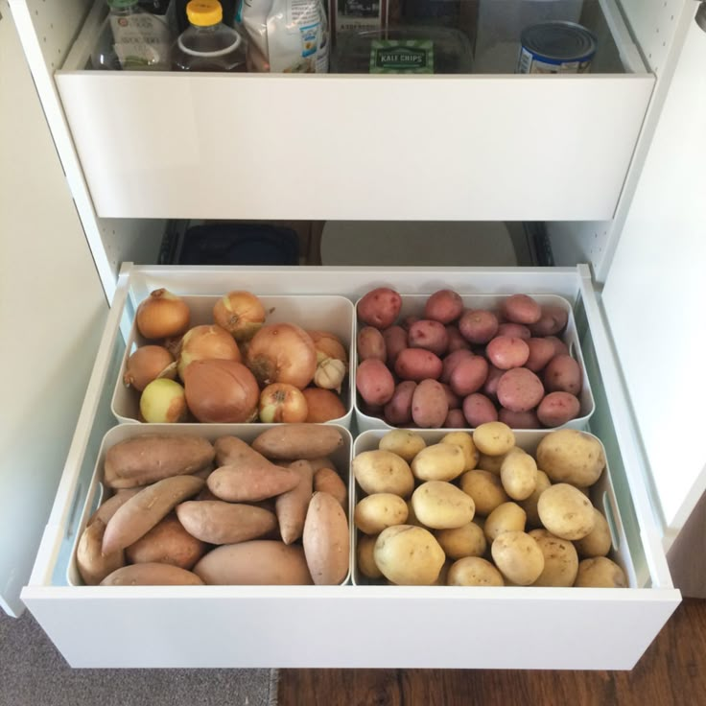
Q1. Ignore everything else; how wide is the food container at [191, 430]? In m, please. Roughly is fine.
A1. About 0.34 meters

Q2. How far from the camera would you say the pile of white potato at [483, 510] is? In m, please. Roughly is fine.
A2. About 1.53 meters

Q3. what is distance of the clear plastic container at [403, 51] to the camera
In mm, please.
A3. About 1581 millimeters

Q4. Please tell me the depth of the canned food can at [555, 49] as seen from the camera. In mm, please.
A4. About 1545 millimeters

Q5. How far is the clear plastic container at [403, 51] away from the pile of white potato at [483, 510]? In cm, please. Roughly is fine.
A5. About 60 centimeters

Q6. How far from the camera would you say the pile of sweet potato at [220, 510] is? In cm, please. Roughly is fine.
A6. About 145 centimeters

